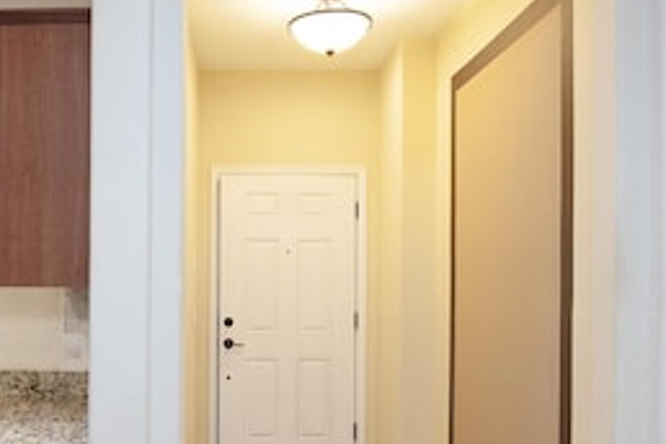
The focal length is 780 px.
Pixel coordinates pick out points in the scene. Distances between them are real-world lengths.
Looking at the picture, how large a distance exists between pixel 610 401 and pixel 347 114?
3266 millimetres

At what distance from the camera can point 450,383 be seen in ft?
13.8

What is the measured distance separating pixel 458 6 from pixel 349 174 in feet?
5.03

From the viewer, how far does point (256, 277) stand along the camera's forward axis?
5.10 metres

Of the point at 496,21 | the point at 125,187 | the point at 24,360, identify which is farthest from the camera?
the point at 496,21

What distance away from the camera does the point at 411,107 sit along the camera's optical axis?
4.48 meters

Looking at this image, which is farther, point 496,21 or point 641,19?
point 496,21

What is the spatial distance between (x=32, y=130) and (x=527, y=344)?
198 centimetres

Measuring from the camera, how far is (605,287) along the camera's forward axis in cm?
230

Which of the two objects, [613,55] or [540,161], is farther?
[540,161]

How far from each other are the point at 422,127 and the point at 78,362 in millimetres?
2459

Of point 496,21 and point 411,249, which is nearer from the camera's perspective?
point 496,21

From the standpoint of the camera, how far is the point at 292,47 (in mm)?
4530

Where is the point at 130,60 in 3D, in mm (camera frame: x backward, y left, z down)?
(-2030, 544, -426)

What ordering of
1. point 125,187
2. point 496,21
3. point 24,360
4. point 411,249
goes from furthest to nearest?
1. point 411,249
2. point 496,21
3. point 24,360
4. point 125,187

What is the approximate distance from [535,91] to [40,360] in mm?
2088

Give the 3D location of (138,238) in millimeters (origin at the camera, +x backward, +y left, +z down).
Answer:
(-2005, 522, 45)

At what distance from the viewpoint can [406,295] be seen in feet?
14.7

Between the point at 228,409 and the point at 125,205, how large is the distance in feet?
10.7

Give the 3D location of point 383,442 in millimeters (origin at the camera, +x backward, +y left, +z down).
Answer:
(-4865, -290, 1383)

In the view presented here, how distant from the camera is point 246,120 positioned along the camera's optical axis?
5072 mm

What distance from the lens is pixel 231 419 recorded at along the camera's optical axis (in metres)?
5.00

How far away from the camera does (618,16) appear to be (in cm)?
226
